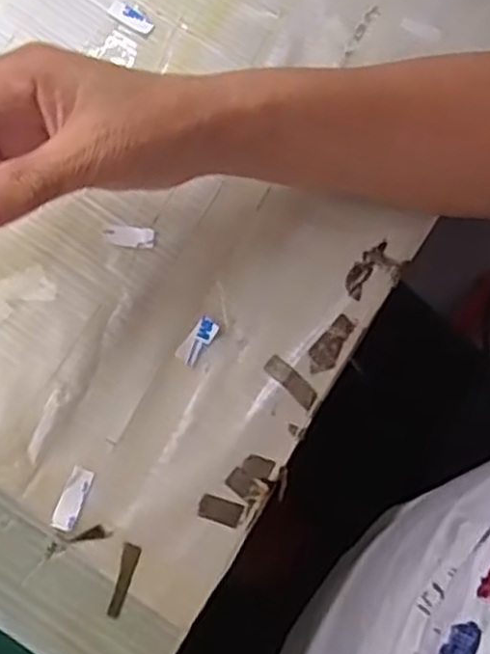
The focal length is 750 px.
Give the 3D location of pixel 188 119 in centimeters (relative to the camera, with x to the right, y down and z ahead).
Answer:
(-2.3, -8.5, 29.5)

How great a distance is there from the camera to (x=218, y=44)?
1.340 ft

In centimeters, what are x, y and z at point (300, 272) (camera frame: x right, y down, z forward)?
(2.8, -2.9, 38.9)

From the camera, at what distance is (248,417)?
369 millimetres

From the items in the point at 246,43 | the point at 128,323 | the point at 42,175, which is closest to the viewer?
the point at 42,175

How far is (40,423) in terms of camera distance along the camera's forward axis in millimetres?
355

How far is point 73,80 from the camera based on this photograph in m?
0.28

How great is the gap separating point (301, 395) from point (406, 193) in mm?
114

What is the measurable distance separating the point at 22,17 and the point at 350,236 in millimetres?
220

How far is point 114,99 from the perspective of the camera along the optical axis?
27.9 cm

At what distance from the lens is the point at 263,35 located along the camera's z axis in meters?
0.41

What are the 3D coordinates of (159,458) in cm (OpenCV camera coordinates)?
(-4.0, 5.9, 36.0)

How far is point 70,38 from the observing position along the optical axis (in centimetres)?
39.6

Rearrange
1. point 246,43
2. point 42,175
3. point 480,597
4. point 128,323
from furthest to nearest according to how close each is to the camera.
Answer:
point 246,43 > point 128,323 > point 480,597 > point 42,175

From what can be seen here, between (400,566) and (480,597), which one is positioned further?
(400,566)

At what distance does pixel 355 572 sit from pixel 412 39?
0.31m

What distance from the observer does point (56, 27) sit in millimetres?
396

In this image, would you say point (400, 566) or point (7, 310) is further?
point (400, 566)

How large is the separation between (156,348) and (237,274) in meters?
0.06

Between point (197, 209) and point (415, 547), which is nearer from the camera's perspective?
point (197, 209)

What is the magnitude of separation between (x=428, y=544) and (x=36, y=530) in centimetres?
21.4

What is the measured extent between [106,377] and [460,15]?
29.9 centimetres

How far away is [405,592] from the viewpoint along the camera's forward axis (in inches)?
16.76
